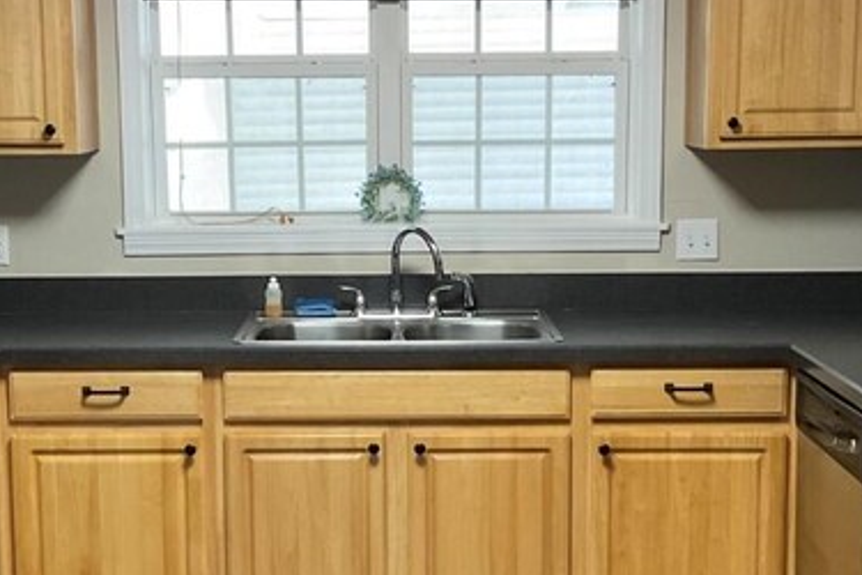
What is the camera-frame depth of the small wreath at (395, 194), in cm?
421.1
